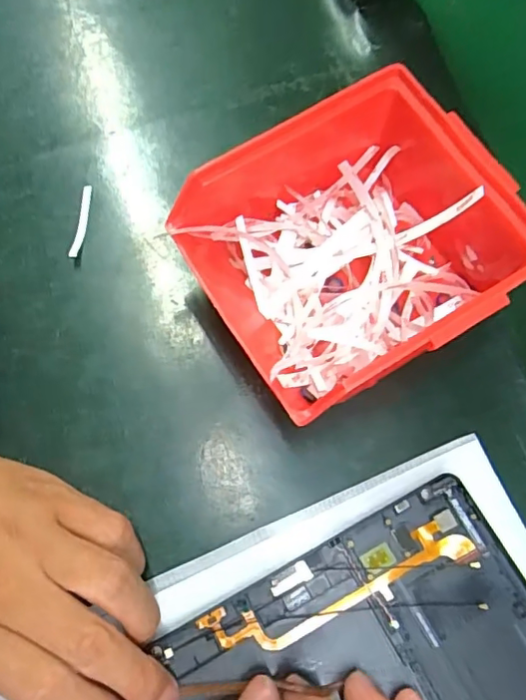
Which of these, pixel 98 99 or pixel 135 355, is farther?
pixel 98 99

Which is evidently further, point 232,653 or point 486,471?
point 486,471

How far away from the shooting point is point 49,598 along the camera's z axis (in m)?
0.201

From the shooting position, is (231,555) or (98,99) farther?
(98,99)

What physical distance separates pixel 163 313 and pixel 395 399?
0.427 ft

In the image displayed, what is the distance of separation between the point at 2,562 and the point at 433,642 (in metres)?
0.188

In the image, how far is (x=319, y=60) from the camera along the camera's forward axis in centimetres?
35.9

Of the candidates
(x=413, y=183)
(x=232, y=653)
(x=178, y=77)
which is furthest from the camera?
(x=178, y=77)

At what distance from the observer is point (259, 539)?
25.6 cm

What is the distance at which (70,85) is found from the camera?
0.350m

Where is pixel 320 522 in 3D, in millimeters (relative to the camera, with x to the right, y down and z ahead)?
(27, 82, 260)

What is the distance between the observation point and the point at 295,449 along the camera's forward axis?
277 mm

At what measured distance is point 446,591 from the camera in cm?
25.1

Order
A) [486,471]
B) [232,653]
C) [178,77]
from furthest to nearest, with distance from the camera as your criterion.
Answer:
[178,77] → [486,471] → [232,653]

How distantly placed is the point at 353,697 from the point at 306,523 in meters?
0.074

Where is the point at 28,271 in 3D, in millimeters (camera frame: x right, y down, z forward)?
(-130, -43, 306)

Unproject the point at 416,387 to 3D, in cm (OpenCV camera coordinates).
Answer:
(7.9, 2.0, 28.7)

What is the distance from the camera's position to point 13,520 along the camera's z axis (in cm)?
21.5

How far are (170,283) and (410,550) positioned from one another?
0.183 m

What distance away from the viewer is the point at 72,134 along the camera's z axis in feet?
1.105

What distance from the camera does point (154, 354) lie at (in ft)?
0.951

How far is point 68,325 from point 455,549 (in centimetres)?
22.4

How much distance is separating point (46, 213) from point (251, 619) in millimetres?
243
